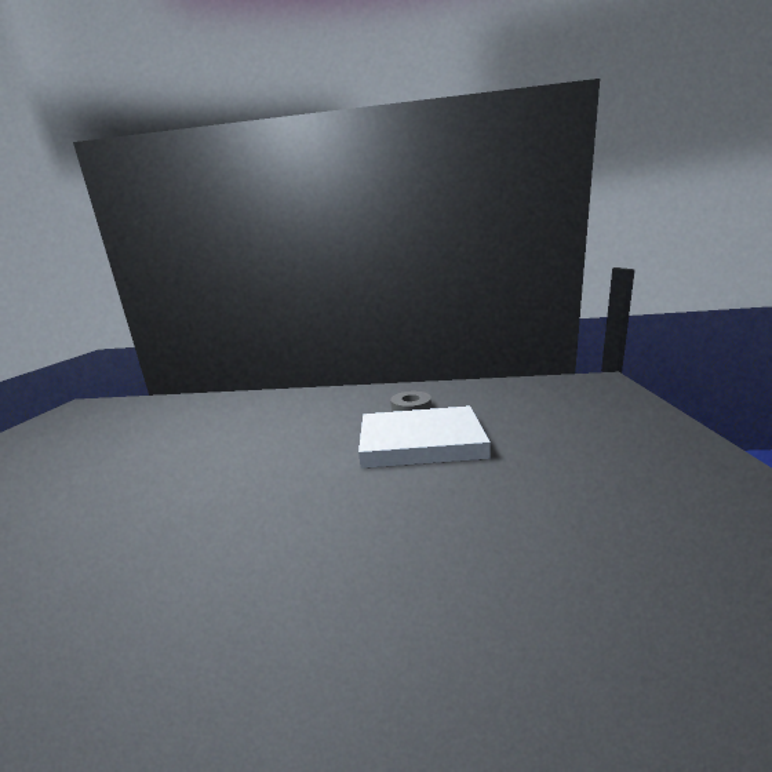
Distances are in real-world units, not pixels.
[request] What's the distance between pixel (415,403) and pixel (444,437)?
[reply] 14.6 cm.
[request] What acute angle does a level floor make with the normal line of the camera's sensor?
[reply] 19 degrees.
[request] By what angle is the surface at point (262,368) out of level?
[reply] 90 degrees.
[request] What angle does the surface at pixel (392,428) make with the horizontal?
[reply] 0 degrees.
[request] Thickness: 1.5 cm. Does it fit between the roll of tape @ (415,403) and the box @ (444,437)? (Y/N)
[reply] Y.
